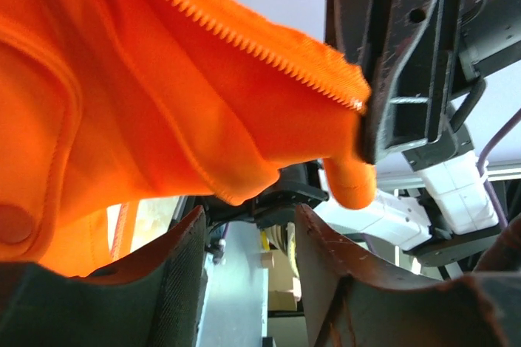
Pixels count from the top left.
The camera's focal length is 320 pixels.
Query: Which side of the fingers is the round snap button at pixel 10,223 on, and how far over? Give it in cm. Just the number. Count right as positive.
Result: -9.4
